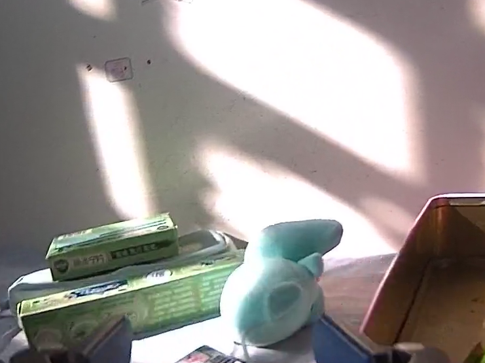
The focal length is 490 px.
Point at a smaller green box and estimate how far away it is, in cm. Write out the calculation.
Location: (112, 247)
Endpoints: (46, 263), (178, 232)
Apparent size = √((178 - 46)² + (263 - 232)²) = 136 px
Actual size ≈ 12.6 cm
Depth = focal length × actual size / apparent size = 490 × 12.6 / 136 = 45.4 cm
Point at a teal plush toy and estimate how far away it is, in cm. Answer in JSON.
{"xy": [275, 284], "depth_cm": 30.8}
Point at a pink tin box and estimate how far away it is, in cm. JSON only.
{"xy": [446, 244], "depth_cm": 39.7}
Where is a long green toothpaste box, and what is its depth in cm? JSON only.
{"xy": [139, 303], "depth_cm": 37.6}
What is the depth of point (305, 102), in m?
0.450
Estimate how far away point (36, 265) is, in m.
0.563
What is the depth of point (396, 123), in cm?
42.8
